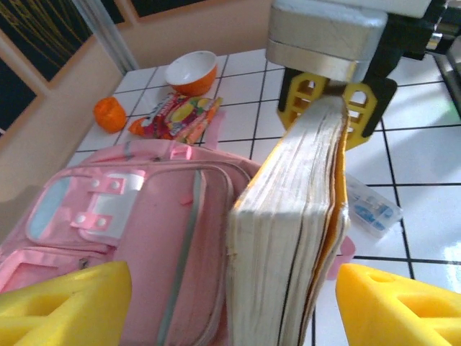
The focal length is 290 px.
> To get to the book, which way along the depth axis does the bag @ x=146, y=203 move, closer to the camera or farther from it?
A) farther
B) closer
B
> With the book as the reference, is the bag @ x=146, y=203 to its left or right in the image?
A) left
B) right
A
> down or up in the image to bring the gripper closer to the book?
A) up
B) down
A
